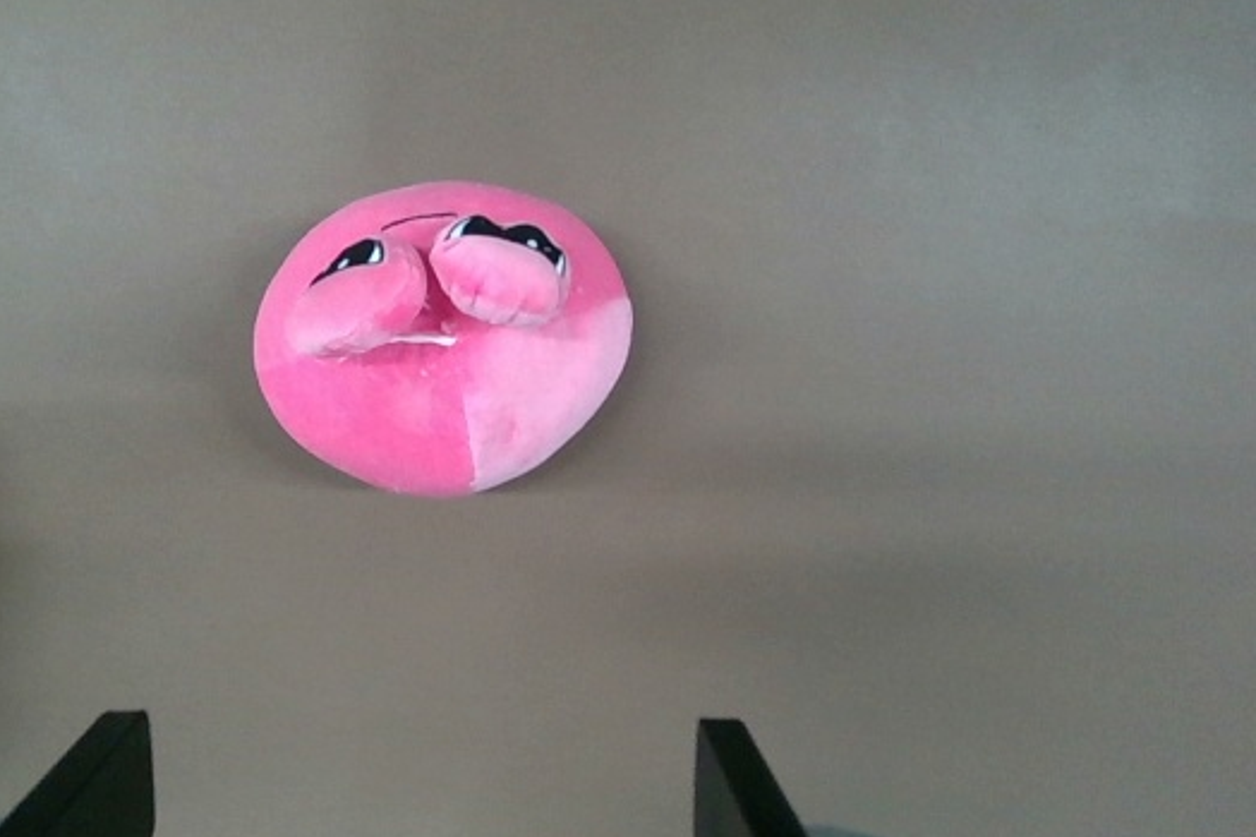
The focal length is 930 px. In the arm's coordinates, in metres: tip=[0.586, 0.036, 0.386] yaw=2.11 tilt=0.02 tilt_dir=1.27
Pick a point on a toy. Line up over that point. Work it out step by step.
Toy: at (444, 329)
Where the gripper would land: (457, 461)
Gap right in the image ≈ -0.004 m
Gap up in the image ≈ 0.060 m
Image right, in the arm's axes = (cos(yaw), sin(yaw)) = (cos(2.11), sin(2.11)) = (-0.513, 0.858)
Image up, in the arm's axes = (-sin(yaw), cos(yaw)) = (-0.858, -0.513)
Move = gap right · image right + gap up · image up = -0.004 · (-0.513, 0.858) + 0.060 · (-0.858, -0.513) = (-0.049, -0.034) m
New position = tip + move = (0.586, 0.036) + (-0.049, -0.034) = (0.537, 0.002) m
Length of the move = √((-0.049)² + (-0.034)²) = 0.060 m
Already lined up (within 0.02 m)? 0.060 ≥ 0.02, so no
